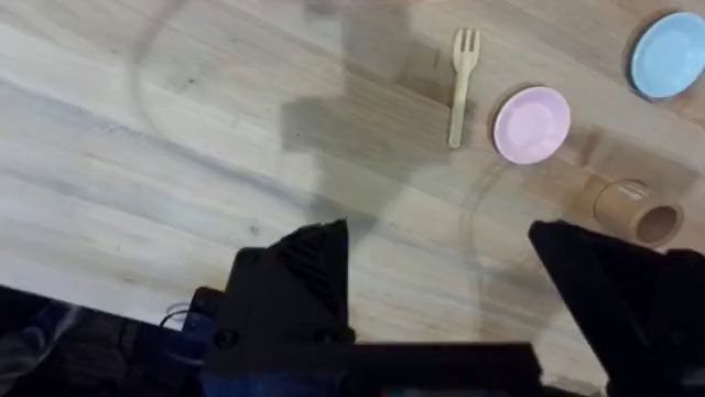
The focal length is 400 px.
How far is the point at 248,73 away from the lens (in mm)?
375

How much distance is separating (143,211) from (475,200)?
1.171 ft

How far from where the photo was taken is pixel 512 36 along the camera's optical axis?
38.3 centimetres

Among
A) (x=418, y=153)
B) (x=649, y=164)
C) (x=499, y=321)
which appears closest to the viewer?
(x=418, y=153)

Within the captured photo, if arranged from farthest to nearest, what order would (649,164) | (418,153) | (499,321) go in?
(499,321)
(649,164)
(418,153)

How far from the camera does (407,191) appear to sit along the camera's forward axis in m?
0.44

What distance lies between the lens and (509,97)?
0.41 m

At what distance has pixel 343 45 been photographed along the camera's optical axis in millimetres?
373

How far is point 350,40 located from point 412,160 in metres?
0.13

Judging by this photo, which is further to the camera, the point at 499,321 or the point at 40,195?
the point at 499,321

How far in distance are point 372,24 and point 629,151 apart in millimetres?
315

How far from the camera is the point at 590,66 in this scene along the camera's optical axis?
0.40 meters

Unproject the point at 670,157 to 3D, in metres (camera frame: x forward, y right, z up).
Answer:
(0.449, 0.359, 0.051)

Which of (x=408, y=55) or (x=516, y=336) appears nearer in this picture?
(x=408, y=55)

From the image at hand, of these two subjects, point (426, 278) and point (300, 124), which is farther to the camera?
point (426, 278)

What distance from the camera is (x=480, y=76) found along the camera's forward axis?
15.57 inches

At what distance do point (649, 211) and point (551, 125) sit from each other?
0.427 feet

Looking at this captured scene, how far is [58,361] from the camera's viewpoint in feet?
4.93

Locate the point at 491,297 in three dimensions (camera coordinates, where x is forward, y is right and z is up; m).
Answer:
(0.504, 0.179, -0.119)

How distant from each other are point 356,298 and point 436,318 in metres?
0.11

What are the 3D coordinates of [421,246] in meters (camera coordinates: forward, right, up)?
(0.466, 0.084, -0.051)

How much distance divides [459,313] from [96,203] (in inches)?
17.13

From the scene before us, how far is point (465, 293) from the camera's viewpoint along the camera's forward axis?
1.634 feet
